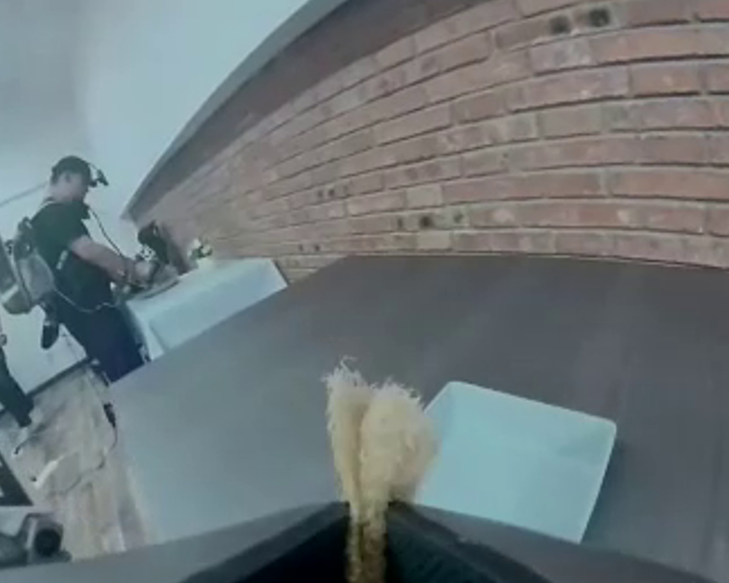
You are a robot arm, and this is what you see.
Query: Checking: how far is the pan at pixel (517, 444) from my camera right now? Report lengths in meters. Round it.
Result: 0.27
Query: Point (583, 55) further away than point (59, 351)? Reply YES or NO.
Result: NO.
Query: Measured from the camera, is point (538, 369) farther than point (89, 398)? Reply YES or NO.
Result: NO.
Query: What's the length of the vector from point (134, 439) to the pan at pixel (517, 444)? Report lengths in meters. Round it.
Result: 0.54
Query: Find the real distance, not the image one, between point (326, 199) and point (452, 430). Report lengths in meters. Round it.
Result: 0.94
